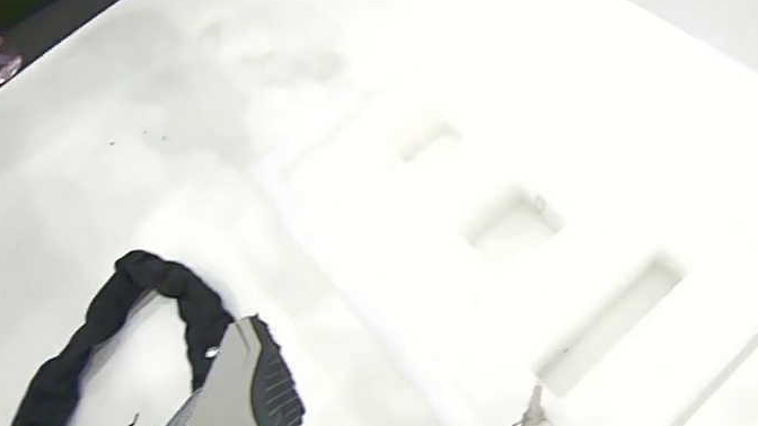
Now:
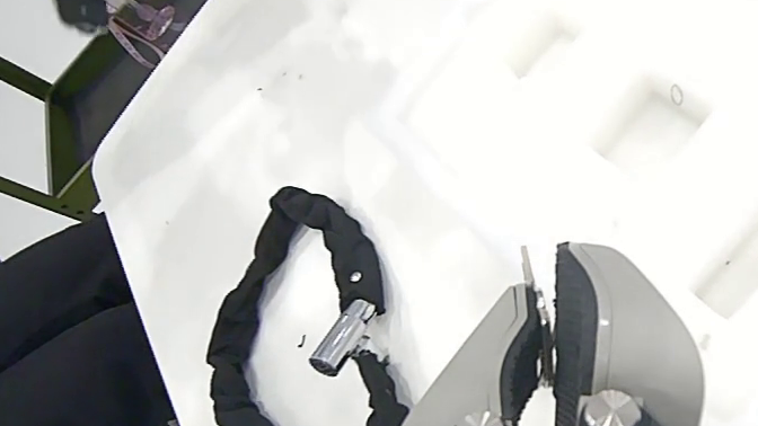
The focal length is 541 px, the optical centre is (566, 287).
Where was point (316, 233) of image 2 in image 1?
[166, 302]
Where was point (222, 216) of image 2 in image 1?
[44, 274]
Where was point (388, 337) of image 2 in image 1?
hidden
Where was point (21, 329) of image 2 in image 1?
out of view
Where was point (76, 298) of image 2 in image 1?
out of view
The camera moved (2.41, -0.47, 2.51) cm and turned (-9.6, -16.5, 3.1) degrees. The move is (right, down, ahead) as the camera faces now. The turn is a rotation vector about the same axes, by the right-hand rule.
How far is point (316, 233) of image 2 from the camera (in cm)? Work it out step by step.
Same point in image 1: (166, 302)
Lens distortion: too large to triangulate
Depth by eye: about 40.0 cm
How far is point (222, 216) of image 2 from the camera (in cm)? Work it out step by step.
Same point in image 1: (44, 274)
Lens distortion: too large to triangulate
Depth by eye: about 45.5 cm
